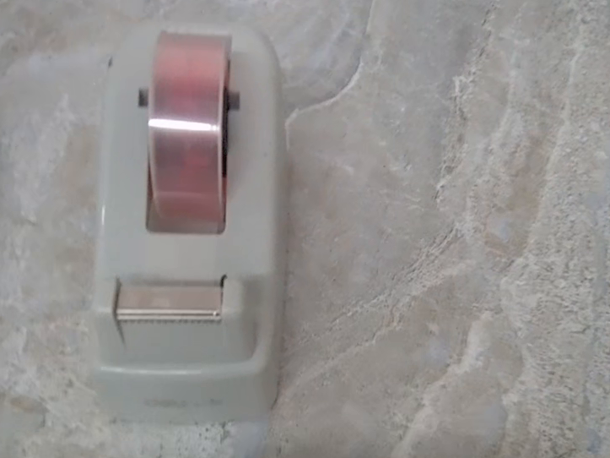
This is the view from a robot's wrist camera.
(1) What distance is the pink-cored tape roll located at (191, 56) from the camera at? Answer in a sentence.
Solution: Looking through the camera, the pink-cored tape roll located at (191, 56) is about 16.4 cm away.
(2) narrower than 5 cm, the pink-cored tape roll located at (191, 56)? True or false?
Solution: True.
